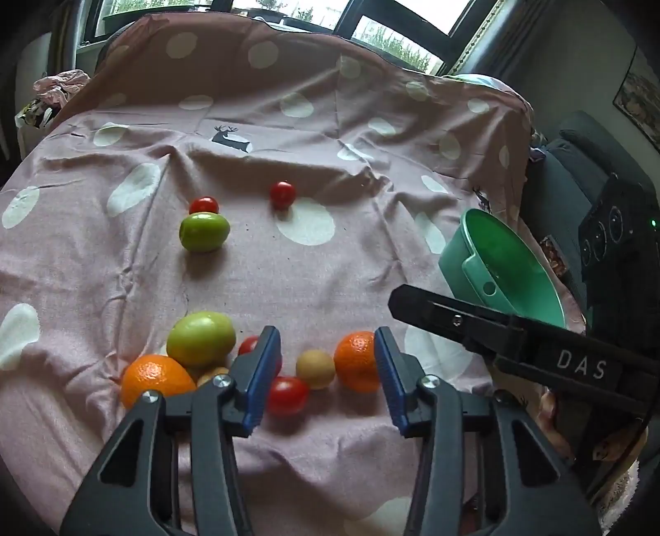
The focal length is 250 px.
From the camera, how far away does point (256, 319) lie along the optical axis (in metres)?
0.179

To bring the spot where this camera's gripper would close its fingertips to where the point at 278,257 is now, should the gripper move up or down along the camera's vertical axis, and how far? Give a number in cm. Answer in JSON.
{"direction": "up", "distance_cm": 4.6}

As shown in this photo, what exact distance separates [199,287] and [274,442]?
4.84 inches

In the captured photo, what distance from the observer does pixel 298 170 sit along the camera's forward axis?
273 millimetres

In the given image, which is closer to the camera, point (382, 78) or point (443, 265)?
point (443, 265)

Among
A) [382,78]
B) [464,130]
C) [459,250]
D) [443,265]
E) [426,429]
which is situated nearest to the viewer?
[426,429]

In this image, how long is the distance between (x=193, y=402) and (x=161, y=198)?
19.4cm

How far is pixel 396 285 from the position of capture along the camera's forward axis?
0.241m

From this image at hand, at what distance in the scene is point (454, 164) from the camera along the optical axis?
0.537m

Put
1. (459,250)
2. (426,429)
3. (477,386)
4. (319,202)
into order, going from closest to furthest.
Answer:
(426,429) < (477,386) < (459,250) < (319,202)

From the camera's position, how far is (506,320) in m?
0.076

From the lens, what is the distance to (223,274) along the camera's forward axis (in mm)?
190

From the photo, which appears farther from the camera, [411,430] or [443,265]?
[443,265]

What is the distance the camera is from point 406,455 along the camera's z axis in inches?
4.64

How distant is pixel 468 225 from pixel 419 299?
0.763ft

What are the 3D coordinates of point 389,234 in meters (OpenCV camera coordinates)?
(0.062, -0.037, 0.263)

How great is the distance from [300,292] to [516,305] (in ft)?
1.039

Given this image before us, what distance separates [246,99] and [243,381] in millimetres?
482

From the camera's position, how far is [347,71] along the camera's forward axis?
1.457 ft

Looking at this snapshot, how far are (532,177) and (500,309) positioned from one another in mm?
791

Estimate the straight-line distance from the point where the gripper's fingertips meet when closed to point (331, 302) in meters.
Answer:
0.082

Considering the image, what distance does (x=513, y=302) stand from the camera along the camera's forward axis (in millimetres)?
306

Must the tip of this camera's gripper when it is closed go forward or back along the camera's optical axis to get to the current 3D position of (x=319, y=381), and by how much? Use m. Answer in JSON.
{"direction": "forward", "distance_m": 0.021}

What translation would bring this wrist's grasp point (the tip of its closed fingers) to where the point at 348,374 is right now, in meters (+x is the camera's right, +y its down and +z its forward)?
(0.011, 0.031, 0.018)

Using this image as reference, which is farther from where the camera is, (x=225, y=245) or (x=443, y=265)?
(x=443, y=265)

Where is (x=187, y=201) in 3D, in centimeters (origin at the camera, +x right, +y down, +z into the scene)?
(-13.9, -6.6, 21.1)

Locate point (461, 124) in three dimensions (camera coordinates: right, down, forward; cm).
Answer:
(34.6, -38.5, 52.3)
